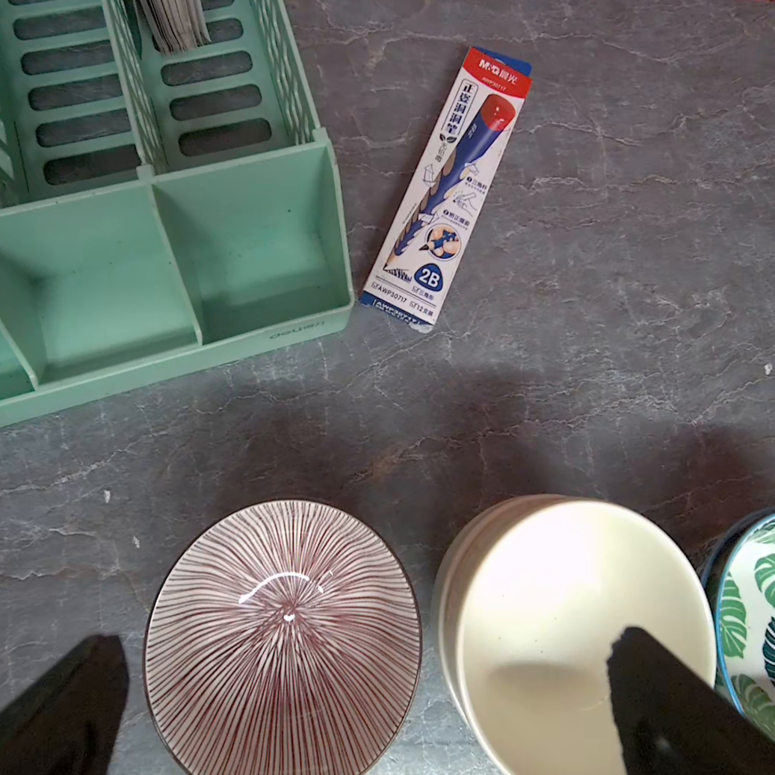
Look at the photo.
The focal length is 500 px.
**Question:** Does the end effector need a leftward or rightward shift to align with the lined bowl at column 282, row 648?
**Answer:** left

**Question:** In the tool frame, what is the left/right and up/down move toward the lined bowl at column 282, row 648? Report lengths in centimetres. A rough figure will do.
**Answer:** left: 4 cm; down: 14 cm

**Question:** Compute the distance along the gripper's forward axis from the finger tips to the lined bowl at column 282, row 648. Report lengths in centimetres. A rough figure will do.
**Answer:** about 10 cm

